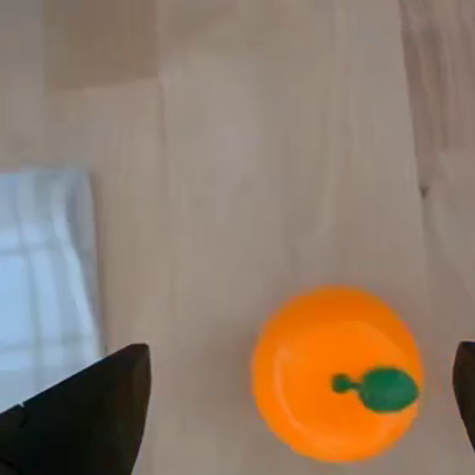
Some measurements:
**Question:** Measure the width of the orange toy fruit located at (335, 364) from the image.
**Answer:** The real width of the orange toy fruit located at (335, 364) is roughly 48 mm.

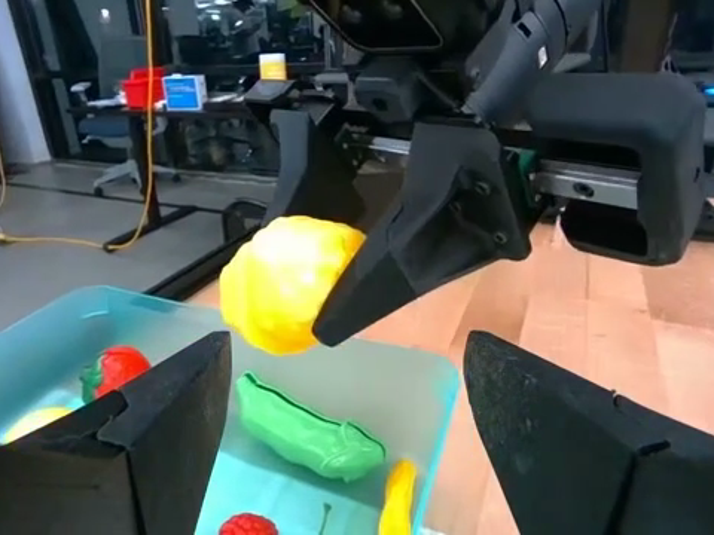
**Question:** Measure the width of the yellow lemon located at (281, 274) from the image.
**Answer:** The real width of the yellow lemon located at (281, 274) is roughly 36 mm.

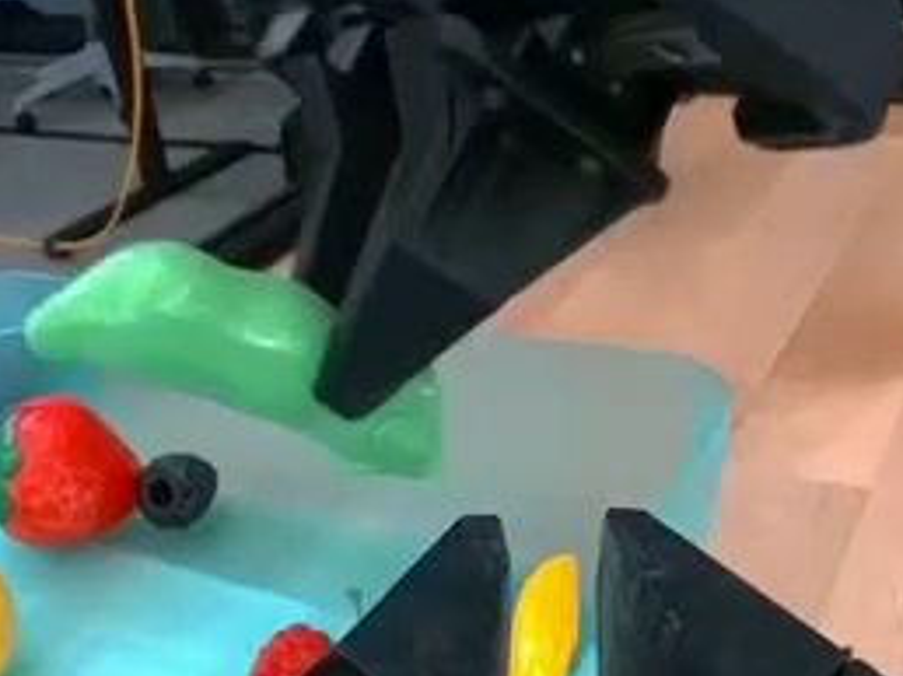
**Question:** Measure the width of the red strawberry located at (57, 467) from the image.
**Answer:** The real width of the red strawberry located at (57, 467) is roughly 42 mm.

